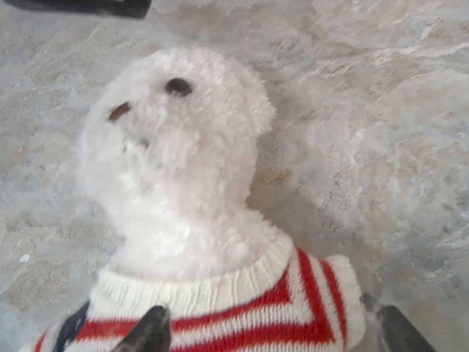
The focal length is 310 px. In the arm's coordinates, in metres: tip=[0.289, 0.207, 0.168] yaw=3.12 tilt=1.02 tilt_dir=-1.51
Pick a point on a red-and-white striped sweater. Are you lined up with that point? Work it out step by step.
Red-and-white striped sweater: at (265, 325)
Where the gripper would land, going straight down: (281, 334)
Offset right in the picture ≈ -0.007 m
Offset up in the picture ≈ 0.004 m
Picture right, in the arm's axes = (cos(yaw), sin(yaw)) = (cos(3.12), sin(3.12)) = (-1.000, 0.022)
Picture up, in the arm's axes = (-sin(yaw), cos(yaw)) = (-0.022, -1.000)
Move = offset right × picture right + offset up × picture up = -0.007 × (-1.000, 0.022) + 0.004 × (-0.022, -1.000) = (0.007, -0.004) m
Goal = tip + move = (0.289, 0.207) + (0.007, -0.004) = (0.296, 0.203) m
Distance to move = √(0.007² + (-0.004)²) = 0.008 m
Lined up (within 0.02 m)? 0.008 < 0.02, so yes
